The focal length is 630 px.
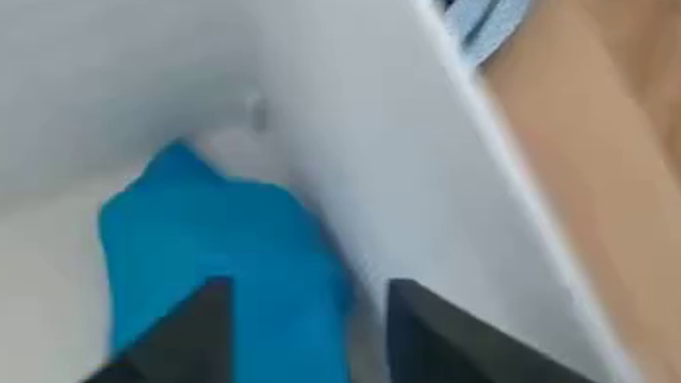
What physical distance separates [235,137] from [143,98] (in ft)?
0.192

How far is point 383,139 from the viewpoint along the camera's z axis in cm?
16.8

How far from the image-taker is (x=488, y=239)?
134 mm

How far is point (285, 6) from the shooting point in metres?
0.205

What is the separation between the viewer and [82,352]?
0.973 ft

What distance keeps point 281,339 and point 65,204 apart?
14.7 centimetres

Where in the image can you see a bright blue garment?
(221, 266)

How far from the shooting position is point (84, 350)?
0.297 meters

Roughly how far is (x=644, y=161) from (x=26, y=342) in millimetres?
328

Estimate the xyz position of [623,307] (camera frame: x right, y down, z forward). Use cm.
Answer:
(13.5, 5.6, 32.3)

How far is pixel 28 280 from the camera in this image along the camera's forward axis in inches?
12.01

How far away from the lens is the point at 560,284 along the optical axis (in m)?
0.109

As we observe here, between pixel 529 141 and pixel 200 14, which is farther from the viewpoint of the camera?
pixel 529 141

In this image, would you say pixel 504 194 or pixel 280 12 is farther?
pixel 280 12

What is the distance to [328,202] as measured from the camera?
0.870 ft

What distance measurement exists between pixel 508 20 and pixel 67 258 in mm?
258

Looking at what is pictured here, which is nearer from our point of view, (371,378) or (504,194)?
(504,194)

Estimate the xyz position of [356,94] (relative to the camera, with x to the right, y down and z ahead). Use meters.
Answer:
(0.004, -0.026, 0.174)
